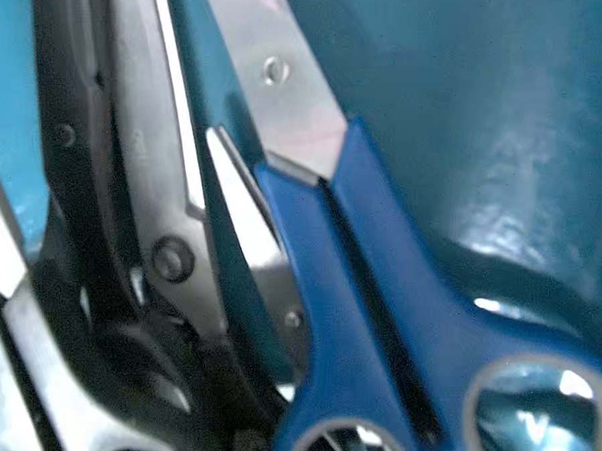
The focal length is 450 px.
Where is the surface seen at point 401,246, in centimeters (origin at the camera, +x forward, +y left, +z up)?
(8.6, -1.6, -0.3)

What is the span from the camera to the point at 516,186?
92 millimetres

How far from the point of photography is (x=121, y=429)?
0.229 feet

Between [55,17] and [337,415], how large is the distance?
0.081m

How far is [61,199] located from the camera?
77mm

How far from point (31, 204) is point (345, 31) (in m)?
0.079

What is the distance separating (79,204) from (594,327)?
3.88 inches

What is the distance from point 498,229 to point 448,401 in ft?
0.101

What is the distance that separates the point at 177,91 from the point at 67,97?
0.79 inches

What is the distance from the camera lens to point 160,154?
81 mm

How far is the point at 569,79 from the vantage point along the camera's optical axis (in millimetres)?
85

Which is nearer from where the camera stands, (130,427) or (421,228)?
(130,427)

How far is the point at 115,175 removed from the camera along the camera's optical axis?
0.082 metres

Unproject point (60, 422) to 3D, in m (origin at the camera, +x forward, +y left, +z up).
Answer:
(0.069, 0.040, -0.031)

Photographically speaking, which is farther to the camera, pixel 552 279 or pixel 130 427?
pixel 552 279

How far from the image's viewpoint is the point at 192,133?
8.2cm

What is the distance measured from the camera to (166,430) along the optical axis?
0.245 ft

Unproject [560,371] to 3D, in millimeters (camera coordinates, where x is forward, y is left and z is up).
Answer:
(103, -48, -26)

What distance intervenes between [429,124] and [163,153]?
0.049 m

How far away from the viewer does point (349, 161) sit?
8.3cm
